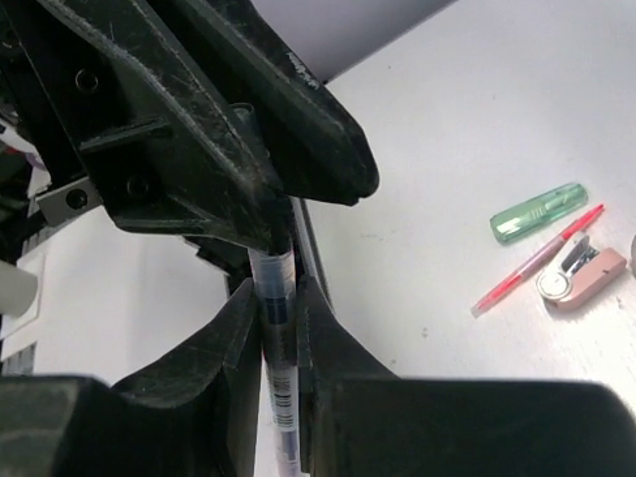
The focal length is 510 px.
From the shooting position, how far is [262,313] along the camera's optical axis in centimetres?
11.7

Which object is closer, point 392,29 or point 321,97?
point 321,97

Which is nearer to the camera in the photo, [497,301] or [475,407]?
[475,407]

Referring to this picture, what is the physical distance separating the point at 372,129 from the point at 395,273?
0.199 m

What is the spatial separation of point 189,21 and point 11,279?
2.854 feet

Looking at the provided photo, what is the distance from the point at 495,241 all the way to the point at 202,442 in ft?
1.545

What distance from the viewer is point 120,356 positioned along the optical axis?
68.3cm

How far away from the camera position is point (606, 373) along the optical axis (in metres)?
0.394

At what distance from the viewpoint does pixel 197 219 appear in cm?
12.2

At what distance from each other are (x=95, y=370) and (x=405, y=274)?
45.8 cm

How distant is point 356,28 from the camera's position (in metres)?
0.707

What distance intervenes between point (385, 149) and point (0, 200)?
254.2cm

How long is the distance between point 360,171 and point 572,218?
41.6 cm

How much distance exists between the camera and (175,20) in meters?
0.112

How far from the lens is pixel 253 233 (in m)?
0.098

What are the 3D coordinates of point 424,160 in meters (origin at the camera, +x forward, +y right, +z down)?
(0.568, 0.117, -0.086)

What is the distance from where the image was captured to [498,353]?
1.446 feet

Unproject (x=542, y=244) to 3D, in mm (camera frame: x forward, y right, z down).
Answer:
(461, 200, 5)

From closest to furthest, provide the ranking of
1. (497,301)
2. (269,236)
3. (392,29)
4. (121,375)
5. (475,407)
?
(475,407) < (269,236) < (497,301) < (121,375) < (392,29)

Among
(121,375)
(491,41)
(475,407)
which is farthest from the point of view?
(121,375)

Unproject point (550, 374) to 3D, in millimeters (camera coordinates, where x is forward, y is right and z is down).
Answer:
(414, 185, 108)

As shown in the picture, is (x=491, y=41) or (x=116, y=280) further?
(x=116, y=280)

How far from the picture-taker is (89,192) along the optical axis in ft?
0.489
